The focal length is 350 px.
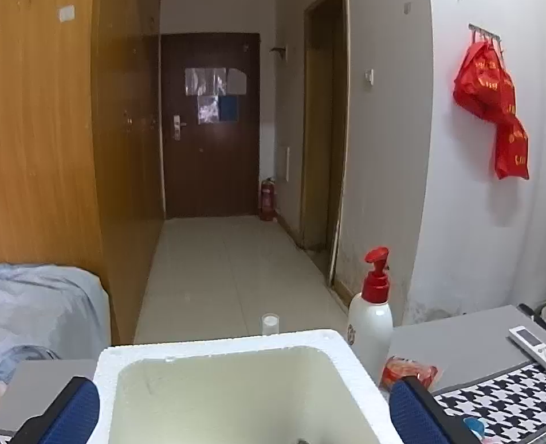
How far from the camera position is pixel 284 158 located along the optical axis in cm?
338.5

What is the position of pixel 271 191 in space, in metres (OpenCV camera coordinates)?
(-0.016, -0.320, 3.756)

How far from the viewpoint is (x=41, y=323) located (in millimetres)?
879

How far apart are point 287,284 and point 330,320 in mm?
490

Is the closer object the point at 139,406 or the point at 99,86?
the point at 139,406

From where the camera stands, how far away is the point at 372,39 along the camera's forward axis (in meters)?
1.626

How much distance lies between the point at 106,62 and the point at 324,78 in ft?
5.813

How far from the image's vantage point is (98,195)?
3.942 ft

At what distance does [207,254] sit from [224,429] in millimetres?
2597

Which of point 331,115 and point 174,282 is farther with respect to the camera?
point 331,115

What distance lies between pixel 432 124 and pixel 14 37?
1624 mm

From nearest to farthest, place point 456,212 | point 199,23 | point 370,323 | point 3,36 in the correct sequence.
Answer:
point 370,323
point 3,36
point 456,212
point 199,23

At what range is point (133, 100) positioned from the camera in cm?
194.4

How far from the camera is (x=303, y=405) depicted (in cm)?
24.7

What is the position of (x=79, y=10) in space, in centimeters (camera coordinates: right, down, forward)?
(-66.0, -79.9, 96.8)

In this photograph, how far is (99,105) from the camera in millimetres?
1188

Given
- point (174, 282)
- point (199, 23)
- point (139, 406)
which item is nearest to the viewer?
point (139, 406)

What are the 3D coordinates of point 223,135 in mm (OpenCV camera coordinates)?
(-507, -931, 3659)

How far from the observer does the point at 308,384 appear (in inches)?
9.49

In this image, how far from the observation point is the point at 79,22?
0.982m

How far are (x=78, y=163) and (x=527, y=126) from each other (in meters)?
1.980

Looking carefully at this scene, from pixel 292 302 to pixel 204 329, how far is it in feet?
1.942

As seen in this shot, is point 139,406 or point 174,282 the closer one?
point 139,406
